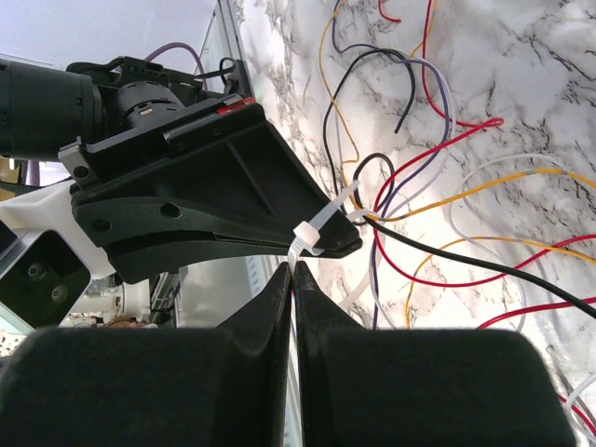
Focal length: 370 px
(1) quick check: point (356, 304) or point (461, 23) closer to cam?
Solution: point (461, 23)
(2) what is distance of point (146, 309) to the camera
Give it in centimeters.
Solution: 97.0
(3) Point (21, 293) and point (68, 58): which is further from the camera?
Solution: point (68, 58)
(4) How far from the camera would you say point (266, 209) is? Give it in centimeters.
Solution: 15.6
